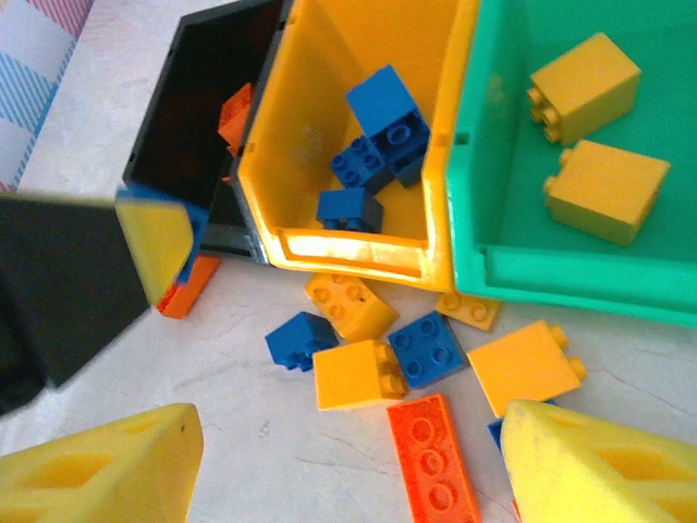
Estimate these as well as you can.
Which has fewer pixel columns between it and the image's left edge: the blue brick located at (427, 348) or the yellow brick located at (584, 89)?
The blue brick

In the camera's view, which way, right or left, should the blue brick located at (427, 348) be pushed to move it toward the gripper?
Left

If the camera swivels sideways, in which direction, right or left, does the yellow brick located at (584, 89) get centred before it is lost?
Right

